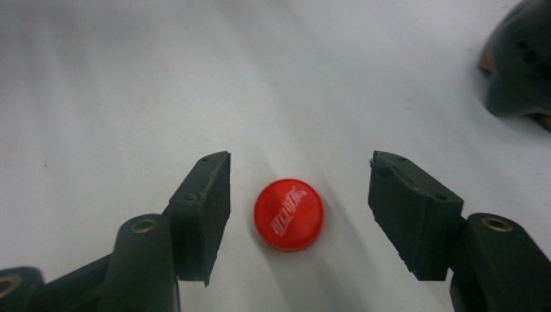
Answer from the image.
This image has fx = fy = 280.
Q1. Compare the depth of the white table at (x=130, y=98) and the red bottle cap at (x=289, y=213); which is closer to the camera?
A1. the red bottle cap

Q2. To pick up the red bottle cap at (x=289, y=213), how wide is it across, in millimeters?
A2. roughly 28 mm

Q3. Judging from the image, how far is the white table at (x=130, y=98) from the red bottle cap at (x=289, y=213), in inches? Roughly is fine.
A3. roughly 4 in

